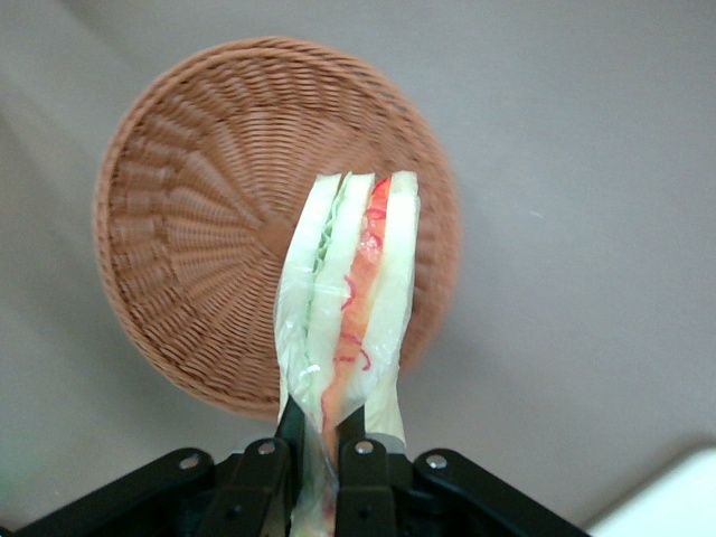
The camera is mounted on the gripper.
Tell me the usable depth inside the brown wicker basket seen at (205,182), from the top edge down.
43mm.

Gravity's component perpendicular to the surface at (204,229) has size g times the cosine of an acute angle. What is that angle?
2 deg.

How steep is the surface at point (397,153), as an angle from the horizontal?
59 deg.

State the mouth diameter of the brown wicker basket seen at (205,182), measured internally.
272mm.

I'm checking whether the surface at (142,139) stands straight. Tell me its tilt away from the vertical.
32 deg.

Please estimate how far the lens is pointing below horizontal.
79 deg.

